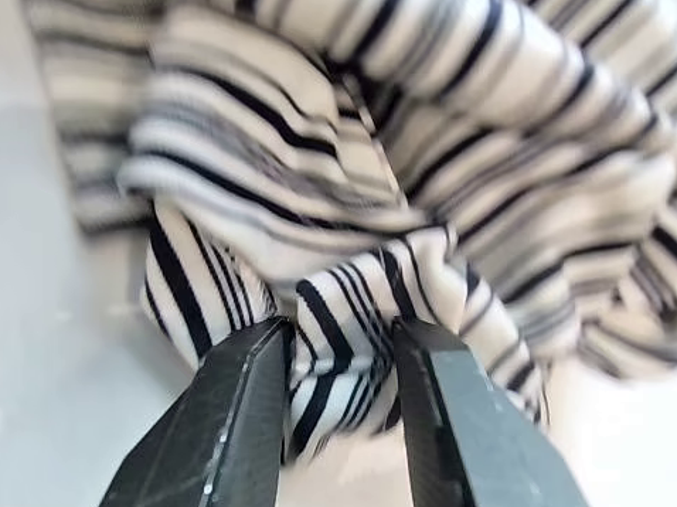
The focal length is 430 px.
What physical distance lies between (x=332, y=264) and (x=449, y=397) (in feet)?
0.153

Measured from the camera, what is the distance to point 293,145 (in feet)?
0.337

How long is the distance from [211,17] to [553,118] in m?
0.081

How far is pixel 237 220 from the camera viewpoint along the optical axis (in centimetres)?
9.6

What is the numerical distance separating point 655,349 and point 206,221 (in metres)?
0.132

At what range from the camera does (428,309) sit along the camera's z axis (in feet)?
0.332

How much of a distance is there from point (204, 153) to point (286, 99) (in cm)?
2.2

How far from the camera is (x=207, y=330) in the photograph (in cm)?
9.6

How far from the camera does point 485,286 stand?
0.344 ft

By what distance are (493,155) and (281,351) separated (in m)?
0.075

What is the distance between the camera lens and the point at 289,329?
0.091 meters

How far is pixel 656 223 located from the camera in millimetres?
117

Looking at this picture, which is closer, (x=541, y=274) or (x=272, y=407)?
(x=272, y=407)

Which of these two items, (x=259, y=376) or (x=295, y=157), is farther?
(x=295, y=157)

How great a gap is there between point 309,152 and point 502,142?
50 mm

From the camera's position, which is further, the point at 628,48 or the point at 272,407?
the point at 628,48

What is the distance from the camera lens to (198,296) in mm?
96

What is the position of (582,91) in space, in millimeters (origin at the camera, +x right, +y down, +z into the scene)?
(58, -38, 106)

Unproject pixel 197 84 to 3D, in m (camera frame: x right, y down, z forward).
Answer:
(-0.029, -0.035, 0.095)

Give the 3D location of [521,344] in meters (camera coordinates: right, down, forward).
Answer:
(0.048, 0.024, 0.110)

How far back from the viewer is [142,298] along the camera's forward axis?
0.099m
